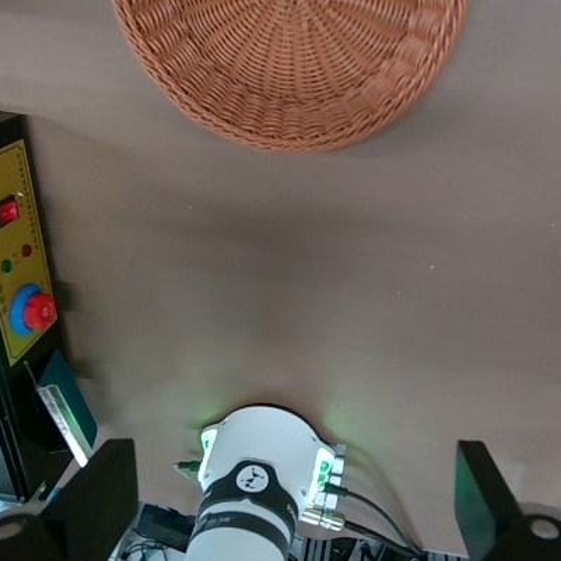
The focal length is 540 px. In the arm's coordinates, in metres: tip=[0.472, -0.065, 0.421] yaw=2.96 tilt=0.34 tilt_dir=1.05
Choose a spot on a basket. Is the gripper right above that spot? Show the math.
Basket: pixel (291, 30)
Going straight down, the gripper lands at: (375, 127)
Offset right in the image ≈ -0.076 m
Offset up in the image ≈ 0.090 m
Image right, in the arm's axes = (cos(yaw), sin(yaw)) = (cos(2.96), sin(2.96)) = (-0.984, 0.181)
Image up, in the arm's axes = (-sin(yaw), cos(yaw)) = (-0.181, -0.984)
Move = offset right × image right + offset up × image up = -0.076 × (-0.984, 0.181) + 0.090 × (-0.181, -0.984) = (0.058, -0.102) m
Target = tip + move = (0.472, -0.065) + (0.058, -0.102) = (0.530, -0.167) m
Length of the move = √(0.058² + (-0.102)²) = 0.117 m
Lined up (within 0.02 m)? 0.117 ≥ 0.02, so no
